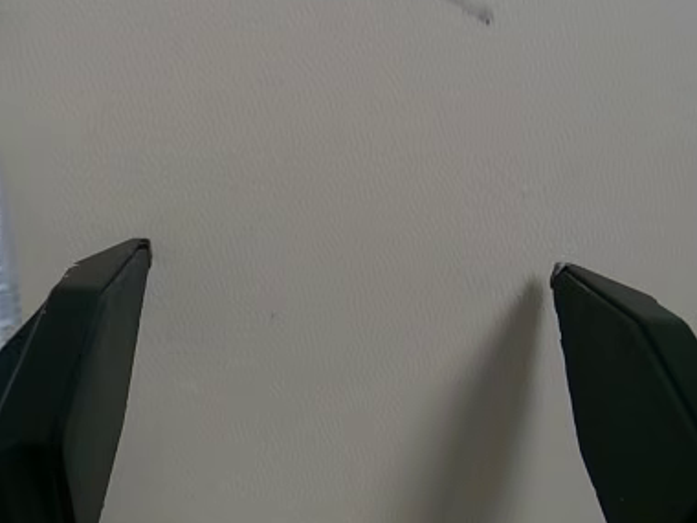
So how far away from us is the spot at pixel [622, 138] in this picture?
A. 0.138 m
B. 0.083 m
C. 0.050 m
D. 0.230 m
-> A
If I'm looking through this camera, how far away is the spot at pixel [63, 478]?
A. 0.078 m
B. 0.159 m
C. 0.038 m
D. 0.326 m
-> A
What's the z-distance of the spot at pixel [364, 237] from the camera?
A. 0.238 m
B. 0.042 m
C. 0.074 m
D. 0.133 m
-> D
What's the camera's distance to the spot at pixel [547, 399]?
A. 0.146 m
B. 0.061 m
C. 0.095 m
-> A
Say how far the spot at pixel [90, 296] is from the spot at pixel [547, 399].
A. 0.023 m
B. 0.092 m
C. 0.036 m
D. 0.057 m
-> B
Is the spot at pixel [420, 279] less than 0.19 m from the camera?
A. Yes
B. No
-> A
